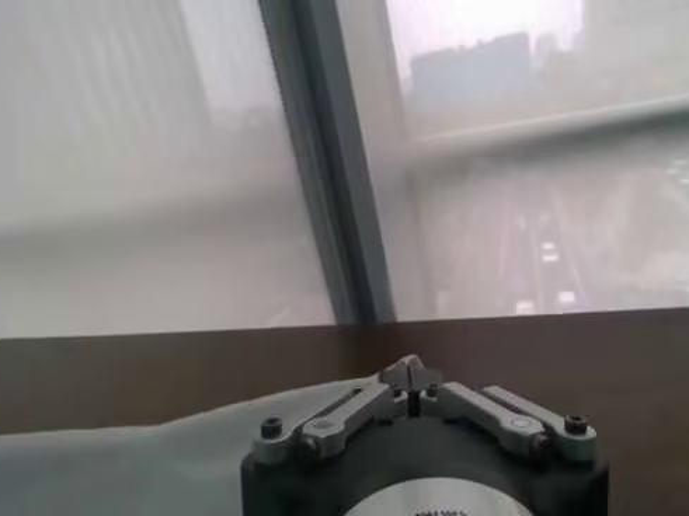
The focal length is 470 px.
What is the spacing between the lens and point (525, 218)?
59.2 cm

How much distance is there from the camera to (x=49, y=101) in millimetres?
740

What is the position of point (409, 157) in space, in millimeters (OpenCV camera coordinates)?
(87, -133, 614)

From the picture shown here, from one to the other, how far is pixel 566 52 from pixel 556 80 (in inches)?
1.22

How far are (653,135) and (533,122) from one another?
137 millimetres

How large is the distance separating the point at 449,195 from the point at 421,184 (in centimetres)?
4.1

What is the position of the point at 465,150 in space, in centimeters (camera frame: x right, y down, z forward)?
(15.5, -13.7, 58.6)

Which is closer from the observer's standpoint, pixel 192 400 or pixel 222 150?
pixel 192 400

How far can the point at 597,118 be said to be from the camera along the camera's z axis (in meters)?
0.523

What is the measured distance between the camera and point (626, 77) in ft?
1.639

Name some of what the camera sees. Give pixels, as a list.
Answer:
- fabric [103, 457]

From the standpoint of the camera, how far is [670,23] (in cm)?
47.1

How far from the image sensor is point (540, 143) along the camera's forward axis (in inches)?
21.81

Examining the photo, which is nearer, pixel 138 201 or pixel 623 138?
pixel 623 138

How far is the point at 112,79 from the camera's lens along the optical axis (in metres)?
0.698

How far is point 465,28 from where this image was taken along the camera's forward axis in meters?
0.533

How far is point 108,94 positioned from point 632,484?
776 millimetres
